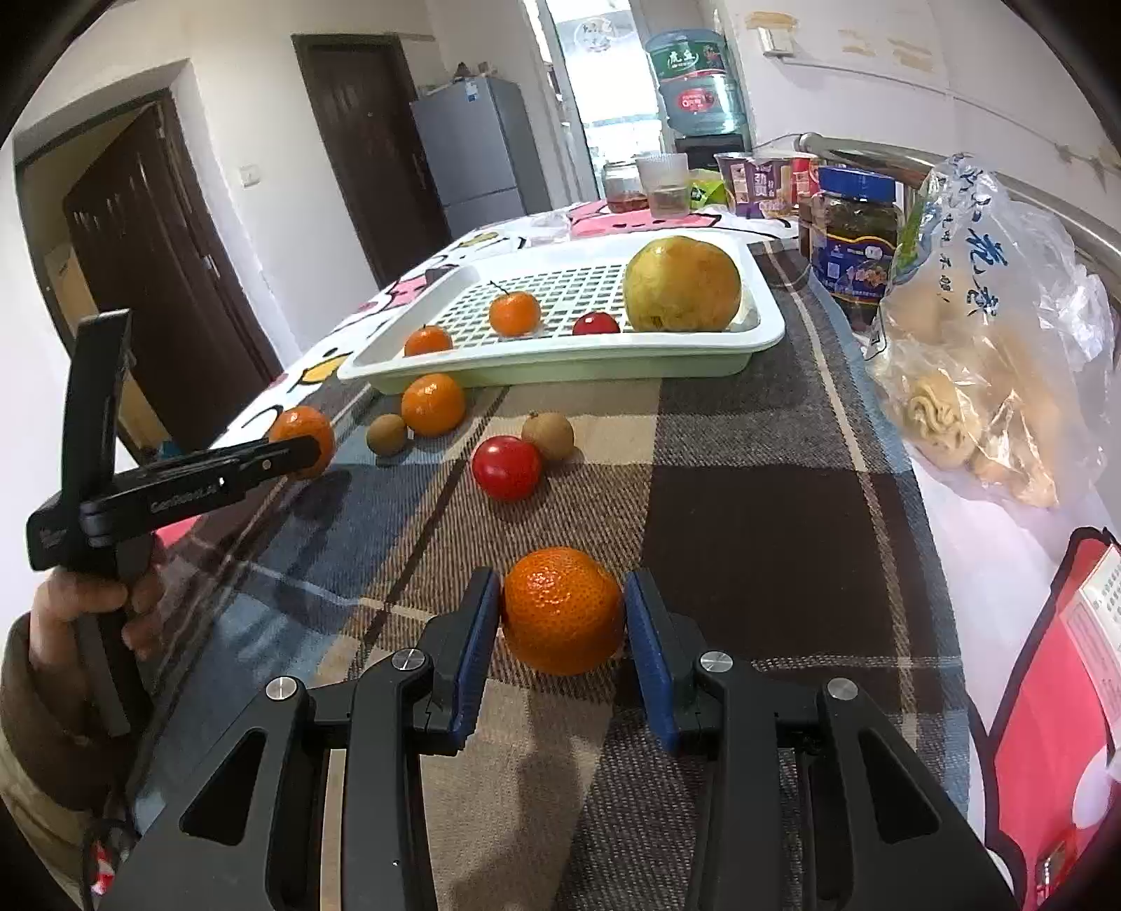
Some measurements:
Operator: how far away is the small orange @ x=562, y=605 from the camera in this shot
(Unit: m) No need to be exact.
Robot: The small orange @ x=562, y=605 sits about 0.11 m away.
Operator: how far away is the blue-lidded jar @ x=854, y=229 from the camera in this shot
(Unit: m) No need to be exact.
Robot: The blue-lidded jar @ x=854, y=229 sits about 0.21 m away.
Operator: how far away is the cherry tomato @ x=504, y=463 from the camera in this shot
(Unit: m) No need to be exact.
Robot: The cherry tomato @ x=504, y=463 sits about 0.19 m away.
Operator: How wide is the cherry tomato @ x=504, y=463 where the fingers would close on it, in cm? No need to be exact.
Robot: Close to 3 cm.
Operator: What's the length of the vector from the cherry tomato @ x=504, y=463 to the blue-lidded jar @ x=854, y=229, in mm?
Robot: Best guess: 278 mm.
